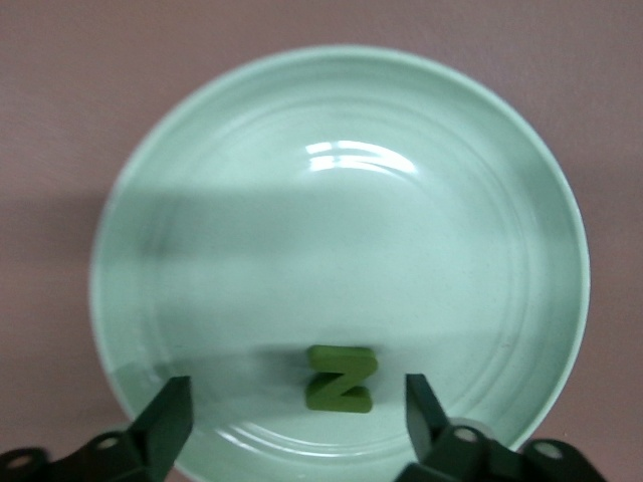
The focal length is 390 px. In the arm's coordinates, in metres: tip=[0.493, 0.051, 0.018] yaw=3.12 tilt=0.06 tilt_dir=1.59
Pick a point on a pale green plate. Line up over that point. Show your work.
Pale green plate: at (345, 196)
Where the gripper would land: (300, 363)
Gap right in the image ≈ 0.020 m
Gap up in the image ≈ 0.078 m
Image right, in the arm's axes = (cos(yaw), sin(yaw)) = (cos(3.12), sin(3.12)) = (-1.000, 0.022)
Image up, in the arm's axes = (-sin(yaw), cos(yaw)) = (-0.022, -1.000)
Move = gap right × image right + gap up × image up = 0.020 × (-1.000, 0.022) + 0.078 × (-0.022, -1.000) = (-0.022, -0.078) m
Goal = tip + move = (0.493, 0.051) + (-0.022, -0.078) = (0.471, -0.027) m
Length of the move = √((-0.022)² + (-0.078)²) = 0.081 m
Lined up before moving (within 0.02 m)? 0.081 ≥ 0.02, so no
